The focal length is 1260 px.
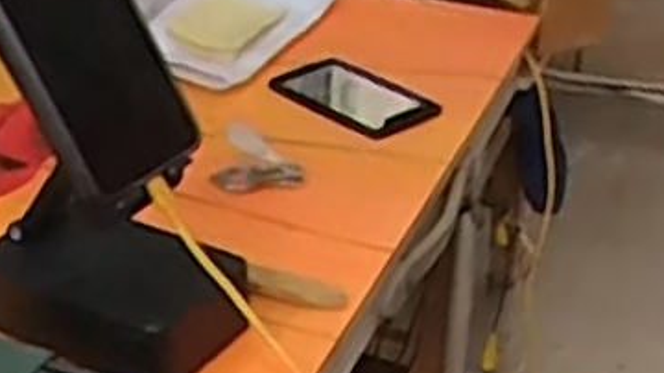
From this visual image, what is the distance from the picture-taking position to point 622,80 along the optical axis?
2.204m

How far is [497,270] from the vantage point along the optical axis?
1.599 meters

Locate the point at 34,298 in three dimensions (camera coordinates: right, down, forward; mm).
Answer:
(-146, 55, 615)

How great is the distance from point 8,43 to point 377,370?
0.943 m

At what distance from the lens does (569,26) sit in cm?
101.9

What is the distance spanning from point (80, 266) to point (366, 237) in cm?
17.6

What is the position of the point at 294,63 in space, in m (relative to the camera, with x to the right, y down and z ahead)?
(-0.028, -0.089, 0.926)

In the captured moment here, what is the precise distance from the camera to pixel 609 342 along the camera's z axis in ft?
4.941

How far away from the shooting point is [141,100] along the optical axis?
0.610 meters

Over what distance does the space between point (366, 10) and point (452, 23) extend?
6.9 cm

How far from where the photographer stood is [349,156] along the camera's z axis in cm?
80.2

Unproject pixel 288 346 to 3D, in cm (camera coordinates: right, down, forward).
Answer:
(-2.1, 7.8, 61.1)

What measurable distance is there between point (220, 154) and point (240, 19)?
211 mm

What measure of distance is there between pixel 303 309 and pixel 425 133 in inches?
8.58

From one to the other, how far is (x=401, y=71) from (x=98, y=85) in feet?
1.123

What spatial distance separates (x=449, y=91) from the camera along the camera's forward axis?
891 mm

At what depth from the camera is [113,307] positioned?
60.8 centimetres

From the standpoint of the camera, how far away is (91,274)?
1.988 feet
